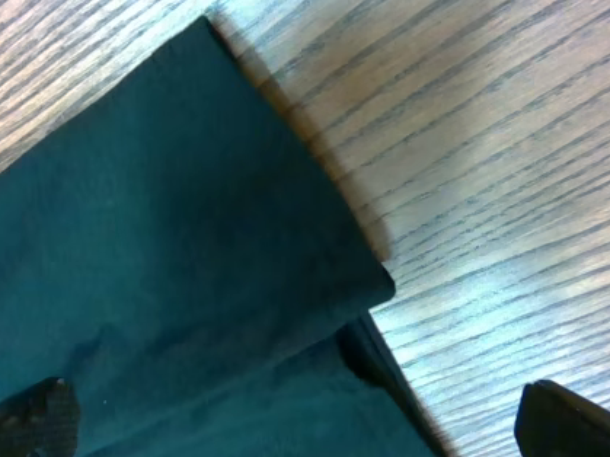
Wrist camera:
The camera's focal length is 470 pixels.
20 cm — is the spot at (376, 210) closer than that to the camera? -> yes
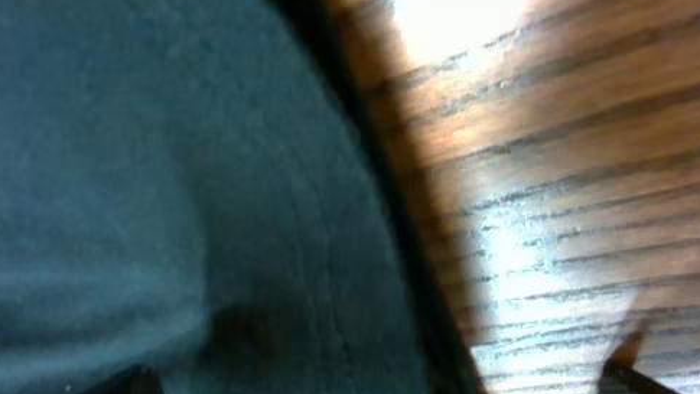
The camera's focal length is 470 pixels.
4 cm — is the spot at (641, 322) closer than that to the camera? -> no
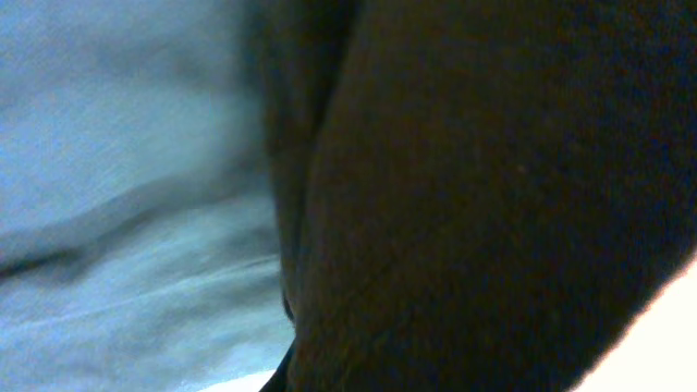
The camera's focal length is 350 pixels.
24 cm — is the spot at (220, 334) closer than that to the camera? -> yes
